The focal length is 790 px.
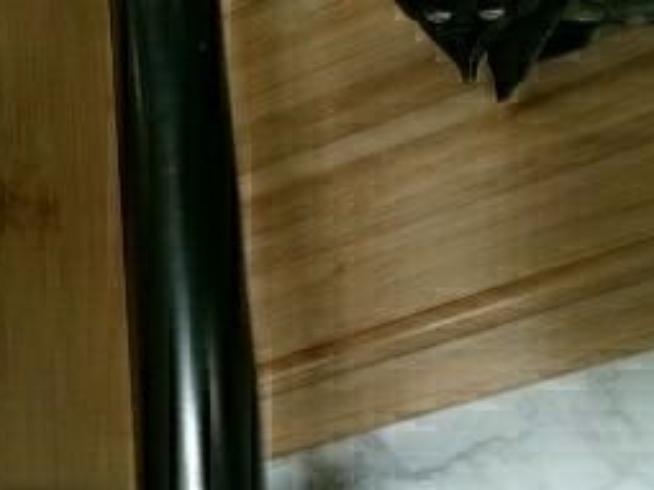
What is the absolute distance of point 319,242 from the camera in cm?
21.9

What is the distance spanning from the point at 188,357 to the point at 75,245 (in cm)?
7.6

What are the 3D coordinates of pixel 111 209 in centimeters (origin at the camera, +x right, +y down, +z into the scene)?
(-6.0, -1.0, 22.2)

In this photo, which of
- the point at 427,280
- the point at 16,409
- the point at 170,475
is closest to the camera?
the point at 170,475

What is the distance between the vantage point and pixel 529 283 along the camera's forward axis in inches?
7.90

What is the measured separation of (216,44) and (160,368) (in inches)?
2.57

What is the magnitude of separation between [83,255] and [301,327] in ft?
0.20

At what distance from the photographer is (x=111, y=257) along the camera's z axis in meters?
0.22

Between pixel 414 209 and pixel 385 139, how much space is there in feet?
0.07

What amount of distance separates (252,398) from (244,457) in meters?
0.01

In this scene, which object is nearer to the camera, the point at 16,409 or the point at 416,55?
the point at 16,409

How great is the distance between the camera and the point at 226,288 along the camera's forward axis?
0.483 feet

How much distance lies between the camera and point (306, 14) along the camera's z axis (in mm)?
230

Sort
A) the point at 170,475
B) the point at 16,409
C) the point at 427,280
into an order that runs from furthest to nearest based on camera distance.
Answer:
the point at 427,280 > the point at 16,409 > the point at 170,475

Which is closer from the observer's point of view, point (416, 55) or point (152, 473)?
point (152, 473)

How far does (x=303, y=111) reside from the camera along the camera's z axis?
0.741 feet

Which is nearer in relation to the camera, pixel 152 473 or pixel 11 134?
pixel 152 473

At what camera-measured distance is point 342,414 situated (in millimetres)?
212

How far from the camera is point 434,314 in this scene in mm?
207

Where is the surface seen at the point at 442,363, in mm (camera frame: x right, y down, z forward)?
(30, 30, 205)

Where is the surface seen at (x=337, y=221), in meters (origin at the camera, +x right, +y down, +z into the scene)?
(0.003, -0.006, 0.218)

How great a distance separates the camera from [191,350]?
0.14 m
